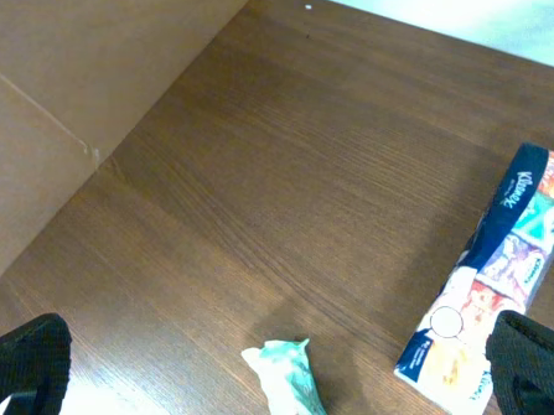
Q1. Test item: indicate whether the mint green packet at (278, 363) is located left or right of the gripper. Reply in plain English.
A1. Left!

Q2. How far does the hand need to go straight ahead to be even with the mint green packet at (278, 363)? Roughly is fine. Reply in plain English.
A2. That'd be 197 mm.

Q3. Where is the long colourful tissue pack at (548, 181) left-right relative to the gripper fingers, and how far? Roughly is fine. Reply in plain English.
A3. Maybe 244 mm to the right.

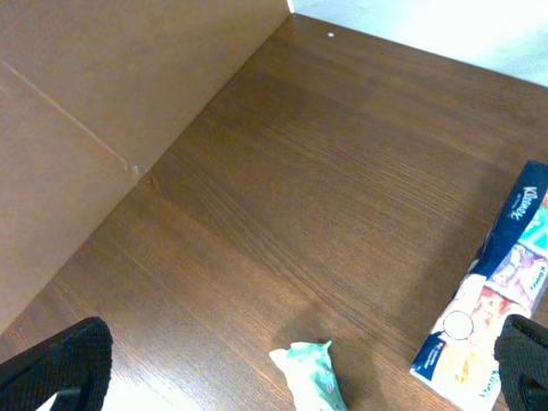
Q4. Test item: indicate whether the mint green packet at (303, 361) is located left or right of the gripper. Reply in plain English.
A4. Left!

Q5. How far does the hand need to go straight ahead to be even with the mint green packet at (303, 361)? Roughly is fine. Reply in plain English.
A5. That'd be 198 mm.

